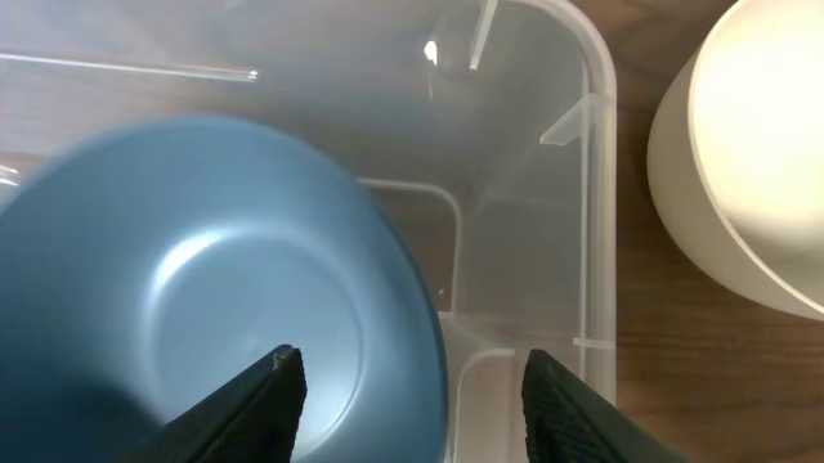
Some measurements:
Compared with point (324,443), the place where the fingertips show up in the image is higher.
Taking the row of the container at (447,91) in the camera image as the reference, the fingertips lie below it.
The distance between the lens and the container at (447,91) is 23.9 cm.
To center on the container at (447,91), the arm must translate right.
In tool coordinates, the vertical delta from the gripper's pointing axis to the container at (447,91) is 4.4 cm up.
